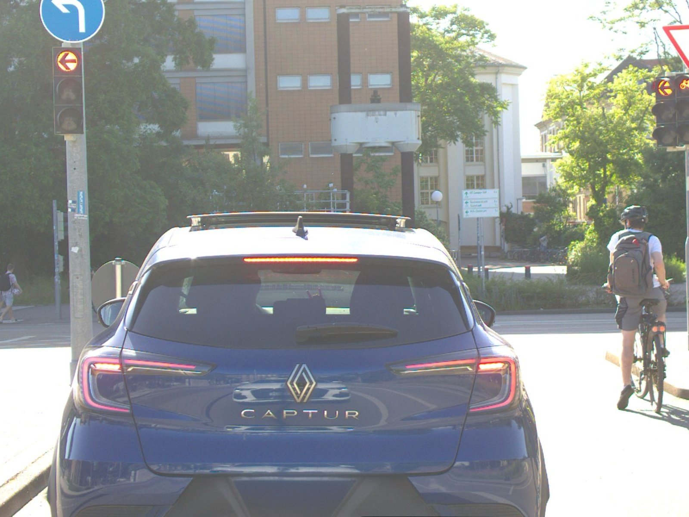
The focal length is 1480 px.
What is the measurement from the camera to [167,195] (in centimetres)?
5431

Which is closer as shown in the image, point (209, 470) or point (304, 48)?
point (209, 470)

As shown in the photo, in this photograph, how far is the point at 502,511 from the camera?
16.1 ft

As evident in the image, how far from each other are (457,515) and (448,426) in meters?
0.29

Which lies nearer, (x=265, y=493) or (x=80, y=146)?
(x=265, y=493)

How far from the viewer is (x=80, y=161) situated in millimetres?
55085

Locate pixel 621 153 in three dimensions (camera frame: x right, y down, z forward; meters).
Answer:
(14.32, -5.41, 76.30)

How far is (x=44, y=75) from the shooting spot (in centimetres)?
5168

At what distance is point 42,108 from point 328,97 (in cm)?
2847

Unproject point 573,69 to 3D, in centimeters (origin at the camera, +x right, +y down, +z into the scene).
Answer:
(1208, -990, 7779)

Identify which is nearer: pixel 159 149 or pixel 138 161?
pixel 138 161

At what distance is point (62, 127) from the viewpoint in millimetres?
52958

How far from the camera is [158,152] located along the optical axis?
62.9 meters

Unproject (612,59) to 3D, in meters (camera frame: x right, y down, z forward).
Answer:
(12.69, -9.35, 69.76)

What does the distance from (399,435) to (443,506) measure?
0.89 ft

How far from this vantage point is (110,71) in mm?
54307

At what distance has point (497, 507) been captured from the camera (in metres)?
4.90

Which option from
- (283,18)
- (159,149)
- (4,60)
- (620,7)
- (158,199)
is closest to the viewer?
(4,60)

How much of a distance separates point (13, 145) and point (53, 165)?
1.70 meters

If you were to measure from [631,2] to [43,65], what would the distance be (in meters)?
30.4

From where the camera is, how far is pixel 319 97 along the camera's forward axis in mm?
79465

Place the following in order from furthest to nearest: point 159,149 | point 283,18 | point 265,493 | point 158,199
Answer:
1. point 283,18
2. point 159,149
3. point 158,199
4. point 265,493

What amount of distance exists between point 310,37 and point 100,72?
19.5m
